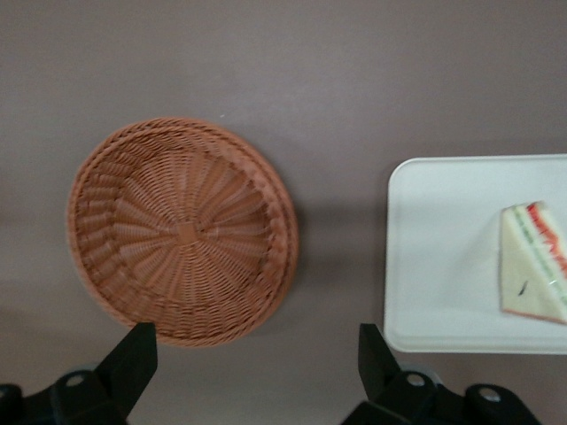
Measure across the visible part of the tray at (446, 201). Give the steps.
Physical size ≈ 26.7 cm
Edges: (475, 157), (475, 351)
Apparent size = 351 - 157 = 194 px
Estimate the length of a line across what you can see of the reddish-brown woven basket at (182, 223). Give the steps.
Physical size ≈ 28.7 cm
Edges: (75, 180), (291, 280)
Apparent size = sqrt((291 - 75)^2 + (280 - 180)^2) = 238 px
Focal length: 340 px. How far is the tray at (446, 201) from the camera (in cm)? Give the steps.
Distance from the camera = focal length * physical size / apparent size = 340 * 26.7 / 194 = 46.8 cm
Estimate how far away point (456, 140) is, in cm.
42.1
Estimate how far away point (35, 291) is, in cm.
51.4
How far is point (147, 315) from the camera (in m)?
0.465
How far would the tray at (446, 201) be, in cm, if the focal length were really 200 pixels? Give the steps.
Distance from the camera = focal length * physical size / apparent size = 200 * 26.7 / 194 = 27.5 cm
